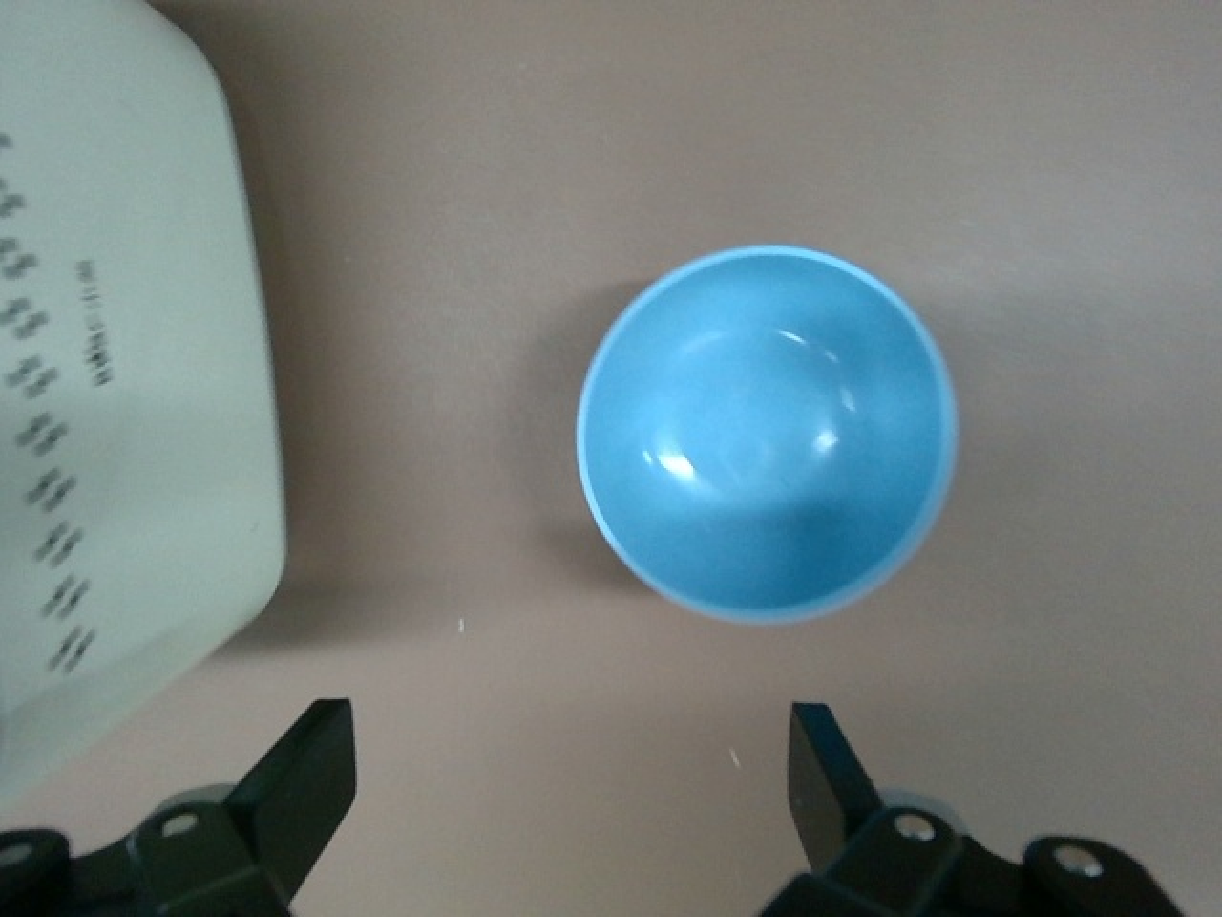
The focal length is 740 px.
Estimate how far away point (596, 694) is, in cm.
33.4
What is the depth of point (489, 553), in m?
0.323
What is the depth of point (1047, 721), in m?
0.339
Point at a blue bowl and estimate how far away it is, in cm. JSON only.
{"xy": [770, 430], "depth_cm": 30.6}
